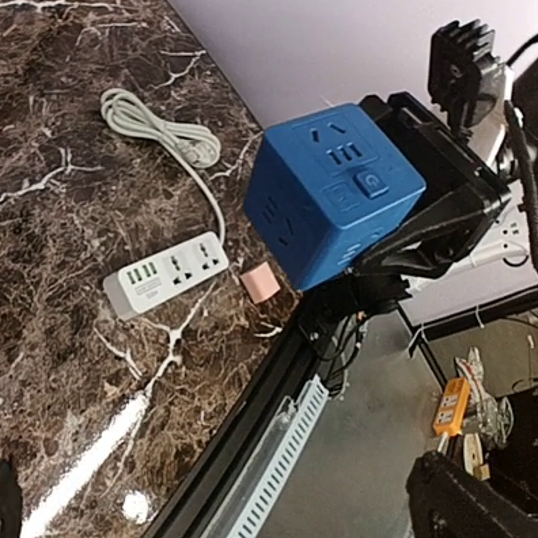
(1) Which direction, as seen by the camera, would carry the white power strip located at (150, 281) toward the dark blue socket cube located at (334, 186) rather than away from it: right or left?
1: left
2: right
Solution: 2
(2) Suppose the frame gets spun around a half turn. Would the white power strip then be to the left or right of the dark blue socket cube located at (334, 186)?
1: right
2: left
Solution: 1
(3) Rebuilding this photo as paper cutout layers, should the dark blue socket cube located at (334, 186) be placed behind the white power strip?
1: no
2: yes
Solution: 1
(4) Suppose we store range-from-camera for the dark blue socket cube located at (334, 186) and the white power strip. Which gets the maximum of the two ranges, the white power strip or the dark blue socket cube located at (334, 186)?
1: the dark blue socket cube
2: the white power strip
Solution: 2
